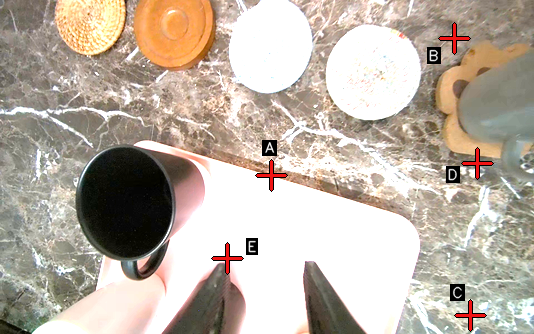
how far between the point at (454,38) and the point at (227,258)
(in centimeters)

Roughly 37.5 centimeters.

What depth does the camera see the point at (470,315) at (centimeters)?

Roughly 22.3 centimeters.

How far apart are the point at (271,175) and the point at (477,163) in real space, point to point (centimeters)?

Roughly 24.4 centimeters.

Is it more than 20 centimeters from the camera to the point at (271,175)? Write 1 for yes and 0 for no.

1

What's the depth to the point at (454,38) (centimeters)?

Roughly 22.0 centimeters.

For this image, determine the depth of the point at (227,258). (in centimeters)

Roughly 24.9 centimeters.

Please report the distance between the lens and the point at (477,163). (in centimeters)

Roughly 22.0 centimeters.

